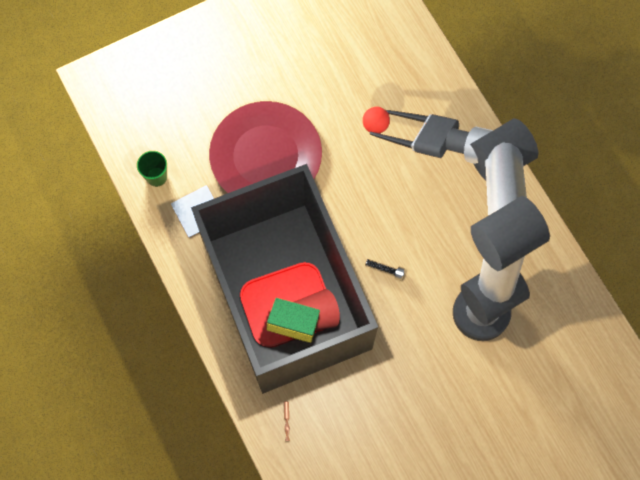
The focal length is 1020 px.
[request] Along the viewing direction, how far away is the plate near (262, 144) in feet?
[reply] about 7.8 feet
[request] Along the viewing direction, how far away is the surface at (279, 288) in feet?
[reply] about 7.5 feet
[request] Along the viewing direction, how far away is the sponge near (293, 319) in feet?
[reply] about 6.9 feet
